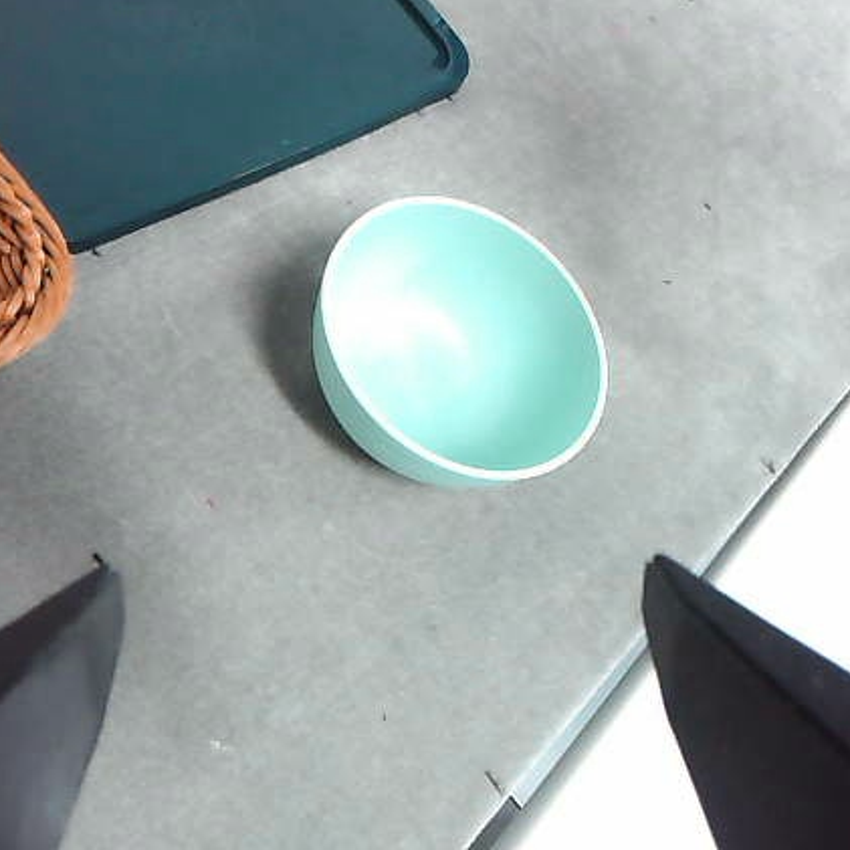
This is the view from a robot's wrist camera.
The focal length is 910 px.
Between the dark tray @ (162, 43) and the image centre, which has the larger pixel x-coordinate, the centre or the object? the centre
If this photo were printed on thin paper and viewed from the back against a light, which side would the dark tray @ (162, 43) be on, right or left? right
